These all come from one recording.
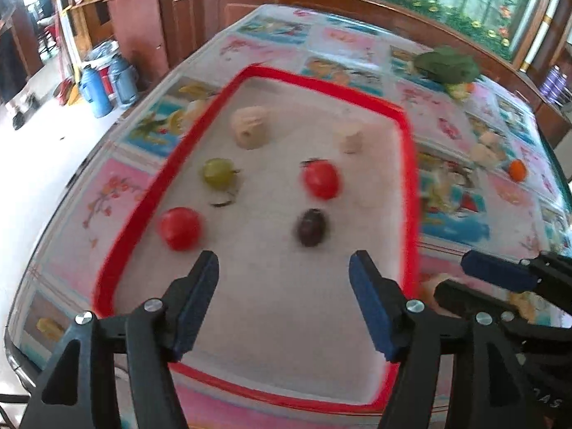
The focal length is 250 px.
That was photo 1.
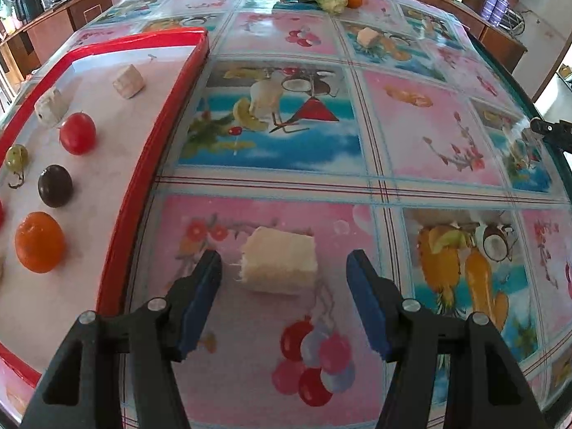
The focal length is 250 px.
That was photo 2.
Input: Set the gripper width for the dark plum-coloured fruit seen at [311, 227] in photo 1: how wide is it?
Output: 0.9 inches
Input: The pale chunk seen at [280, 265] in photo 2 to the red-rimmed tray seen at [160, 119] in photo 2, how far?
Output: 4.1 inches
